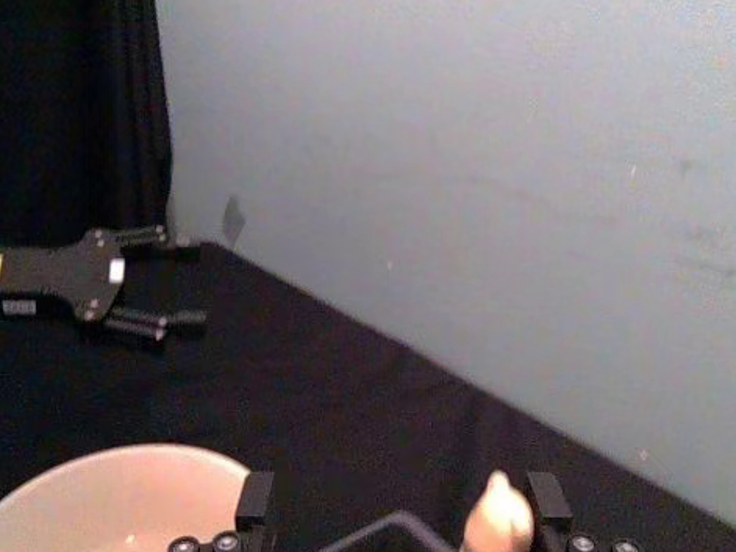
How far does the point at column 32, row 288 lie from the point of view of this shot?
A. 79cm
B. 37cm
B
Range to the point at column 27, row 5?
A. 28cm
B. 89cm
C. 50cm
D. 15cm
B
The point at column 639, row 213: less than 73cm from camera?
A. Yes
B. No
A
Order the point at column 33, row 55 and the point at column 388, row 474 by distance to the camera: which is closest?
A. the point at column 33, row 55
B. the point at column 388, row 474
B
